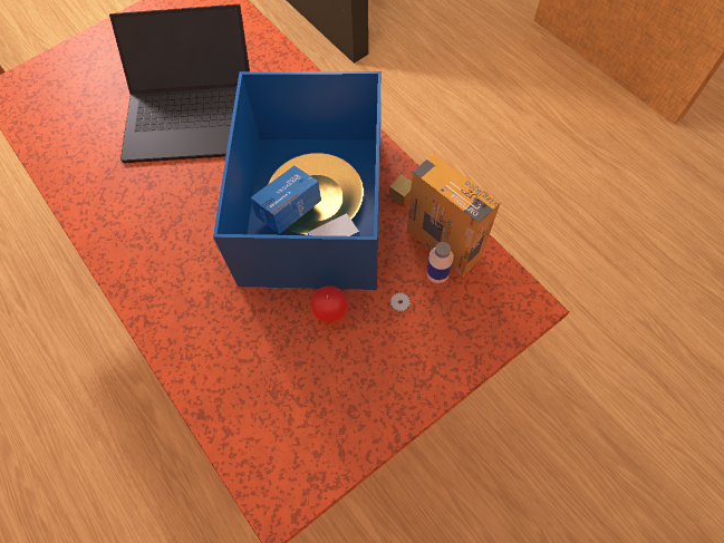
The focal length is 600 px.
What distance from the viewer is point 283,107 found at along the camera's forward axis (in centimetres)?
134.3

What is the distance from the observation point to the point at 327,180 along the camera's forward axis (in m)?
1.386

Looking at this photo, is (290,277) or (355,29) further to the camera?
(355,29)

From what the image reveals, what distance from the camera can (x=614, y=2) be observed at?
218.0 cm

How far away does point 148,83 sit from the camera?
4.906 feet

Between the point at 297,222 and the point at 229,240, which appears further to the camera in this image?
the point at 297,222

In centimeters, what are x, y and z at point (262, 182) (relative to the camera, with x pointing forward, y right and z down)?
(139.2, -23.3, -20.9)

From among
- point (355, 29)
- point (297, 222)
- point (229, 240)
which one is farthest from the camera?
point (355, 29)

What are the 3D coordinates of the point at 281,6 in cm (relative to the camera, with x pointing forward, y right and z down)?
(262.5, -35.5, -117.3)

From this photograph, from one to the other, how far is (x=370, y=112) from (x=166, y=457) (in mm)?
1193

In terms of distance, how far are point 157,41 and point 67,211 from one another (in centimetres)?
46.8

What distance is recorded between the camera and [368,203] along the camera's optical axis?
136.1cm

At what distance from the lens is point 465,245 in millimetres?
1174

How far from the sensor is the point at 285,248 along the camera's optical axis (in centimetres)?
111.1

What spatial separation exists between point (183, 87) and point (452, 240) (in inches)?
32.07

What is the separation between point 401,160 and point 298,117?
0.259m

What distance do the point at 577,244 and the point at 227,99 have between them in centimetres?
127.1

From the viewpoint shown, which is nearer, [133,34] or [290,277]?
[290,277]

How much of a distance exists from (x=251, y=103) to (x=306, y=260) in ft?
1.385

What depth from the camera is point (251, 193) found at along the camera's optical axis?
1.367 metres

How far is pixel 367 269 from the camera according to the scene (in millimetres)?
1181

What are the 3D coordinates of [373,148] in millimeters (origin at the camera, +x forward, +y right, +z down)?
(1427, 26, -293)

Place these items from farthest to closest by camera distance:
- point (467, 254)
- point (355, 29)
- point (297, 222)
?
point (355, 29) → point (297, 222) → point (467, 254)
